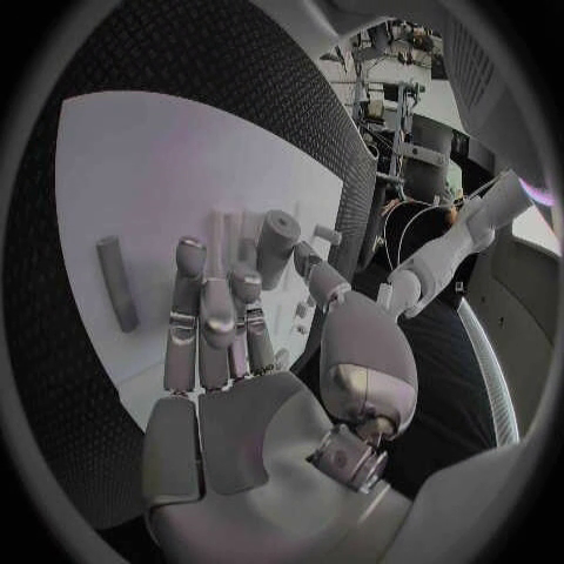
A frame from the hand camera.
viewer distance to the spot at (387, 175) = 89.8cm
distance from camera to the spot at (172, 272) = 10.4cm
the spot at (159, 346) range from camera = 11.0cm
